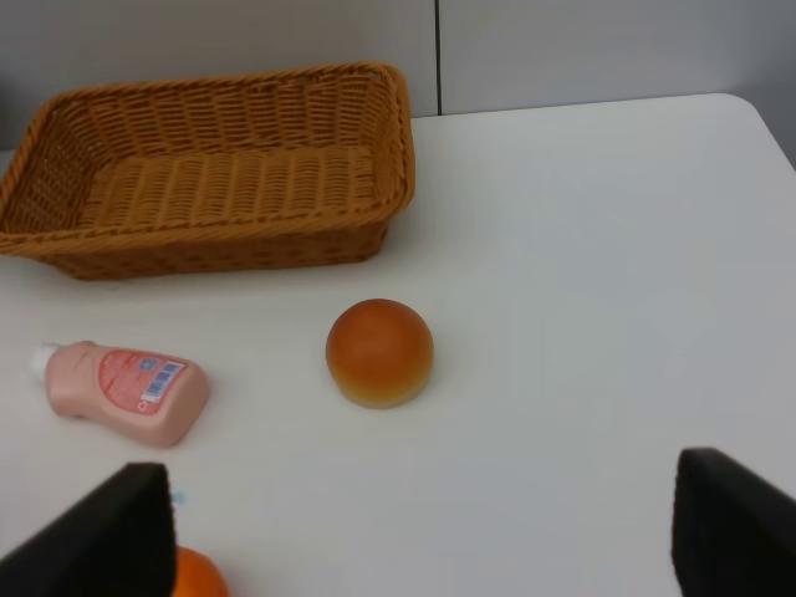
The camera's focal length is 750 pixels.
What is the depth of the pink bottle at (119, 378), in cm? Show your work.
Real size ≈ 4.5 cm
Edges: (105, 425), (128, 350)
Size in pixels = √((128 - 105)² + (425 - 350)²) = 78 px
Distance from the camera = focal length × real size / size in pixels = 750 × 4.5 / 78 = 43.3 cm
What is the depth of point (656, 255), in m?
0.536
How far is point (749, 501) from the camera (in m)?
0.097
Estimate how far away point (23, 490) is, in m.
0.432
